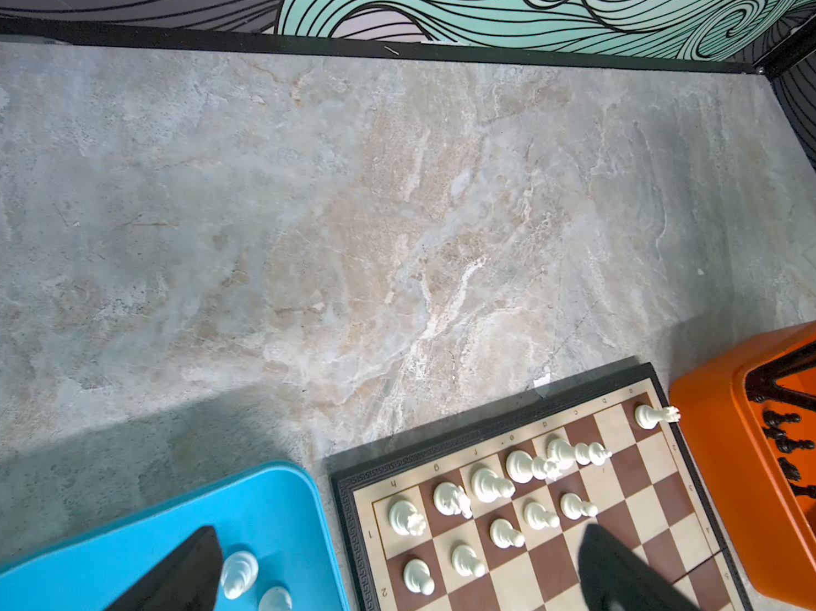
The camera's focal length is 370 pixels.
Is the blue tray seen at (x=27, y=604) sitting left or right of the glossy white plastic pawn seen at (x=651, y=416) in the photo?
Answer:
left
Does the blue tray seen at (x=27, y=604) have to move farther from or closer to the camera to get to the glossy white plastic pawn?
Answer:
farther
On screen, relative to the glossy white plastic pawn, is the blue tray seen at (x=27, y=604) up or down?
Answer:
down
